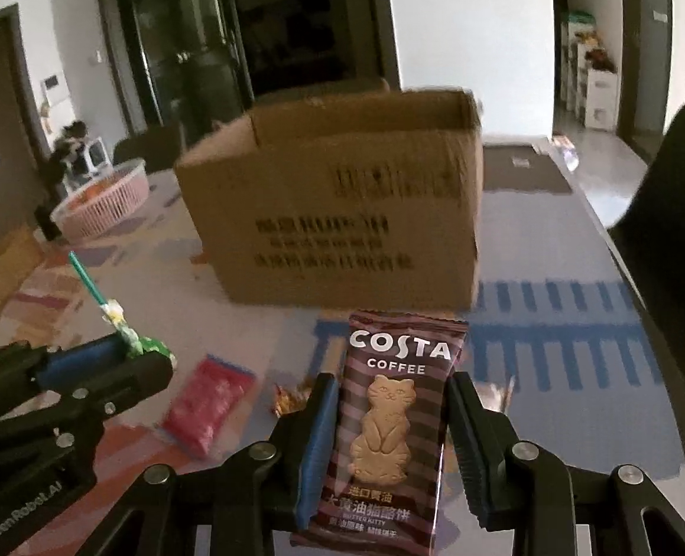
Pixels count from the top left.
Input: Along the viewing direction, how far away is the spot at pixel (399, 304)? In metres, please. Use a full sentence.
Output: In this image, the depth of the spot at pixel (399, 304) is roughly 0.298 m.
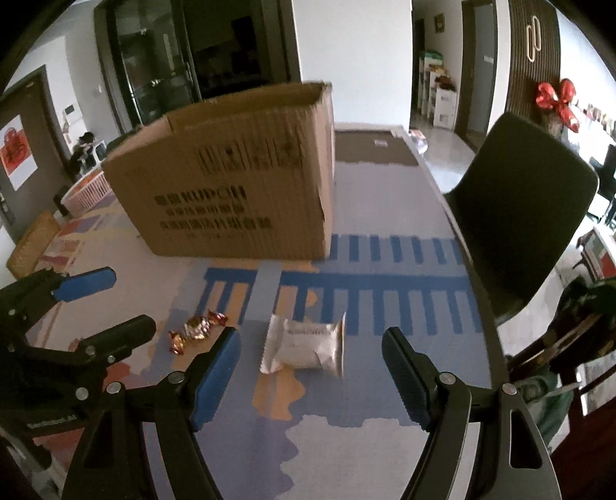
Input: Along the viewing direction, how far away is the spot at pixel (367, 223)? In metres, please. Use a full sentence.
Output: In this image, the depth of the spot at pixel (367, 223) is roughly 0.274 m.
